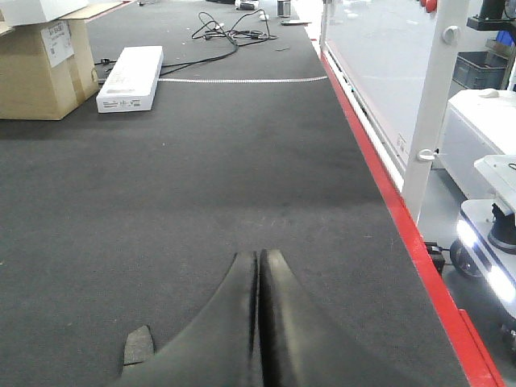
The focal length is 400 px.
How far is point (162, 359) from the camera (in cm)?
6.8
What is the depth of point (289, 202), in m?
0.712
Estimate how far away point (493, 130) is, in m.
1.797
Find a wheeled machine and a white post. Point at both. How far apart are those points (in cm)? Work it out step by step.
Wheeled machine: at (492, 234), depth: about 129.9 cm
White post: at (439, 97), depth: about 60.9 cm
Offset across the image: about 56.7 cm
Depth offset = 129.9 - 60.9 = 69.0 cm
Total distance = sqrt(offset across the image^2 + depth offset^2) = sqrt(56.7^2 + 69.0^2) = 89.3 cm
